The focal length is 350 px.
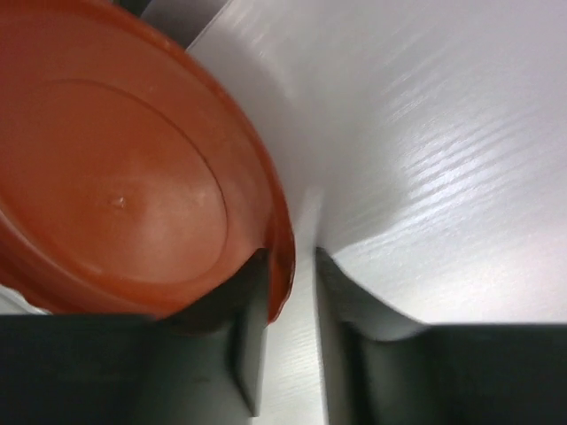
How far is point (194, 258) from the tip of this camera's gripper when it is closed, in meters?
0.04

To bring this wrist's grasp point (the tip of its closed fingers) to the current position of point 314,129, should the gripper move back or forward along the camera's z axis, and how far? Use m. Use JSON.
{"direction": "back", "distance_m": 0.028}

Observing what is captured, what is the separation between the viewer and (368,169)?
0.12m

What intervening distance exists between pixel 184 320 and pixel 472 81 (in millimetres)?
103

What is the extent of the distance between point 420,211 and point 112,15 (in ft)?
0.40

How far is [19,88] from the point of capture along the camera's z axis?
12.0 cm

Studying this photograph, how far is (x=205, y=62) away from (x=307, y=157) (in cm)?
4.7

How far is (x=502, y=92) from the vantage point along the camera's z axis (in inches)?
4.00

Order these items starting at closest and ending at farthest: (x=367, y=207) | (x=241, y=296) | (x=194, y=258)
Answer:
(x=241, y=296)
(x=367, y=207)
(x=194, y=258)

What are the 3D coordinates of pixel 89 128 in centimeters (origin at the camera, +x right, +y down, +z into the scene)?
(-7.3, -3.1, 12.6)

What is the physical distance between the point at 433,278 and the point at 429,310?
0.02m

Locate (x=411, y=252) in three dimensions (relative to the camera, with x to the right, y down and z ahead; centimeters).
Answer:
(5.0, 1.6, 14.1)

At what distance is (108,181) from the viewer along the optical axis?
13.9cm

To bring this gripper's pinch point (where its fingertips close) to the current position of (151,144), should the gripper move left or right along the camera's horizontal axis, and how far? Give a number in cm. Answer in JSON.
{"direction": "left", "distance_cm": 5.0}

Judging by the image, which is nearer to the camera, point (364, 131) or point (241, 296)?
point (241, 296)

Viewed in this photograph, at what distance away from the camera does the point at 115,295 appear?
7.21 inches

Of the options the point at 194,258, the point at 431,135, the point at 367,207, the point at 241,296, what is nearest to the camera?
the point at 241,296

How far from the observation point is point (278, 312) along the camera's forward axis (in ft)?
0.54

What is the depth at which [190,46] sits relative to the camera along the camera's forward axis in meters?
0.11

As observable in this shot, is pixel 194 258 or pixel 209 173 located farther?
pixel 194 258

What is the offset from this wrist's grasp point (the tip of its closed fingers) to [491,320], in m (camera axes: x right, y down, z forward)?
(0.089, 0.028, 0.003)

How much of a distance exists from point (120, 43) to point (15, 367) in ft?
0.33

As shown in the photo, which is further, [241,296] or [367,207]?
[367,207]

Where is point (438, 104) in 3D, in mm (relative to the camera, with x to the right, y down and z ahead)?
(47, -34, 107)

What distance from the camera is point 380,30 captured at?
0.327 feet

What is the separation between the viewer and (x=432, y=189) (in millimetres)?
124

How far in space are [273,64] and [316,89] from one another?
16mm
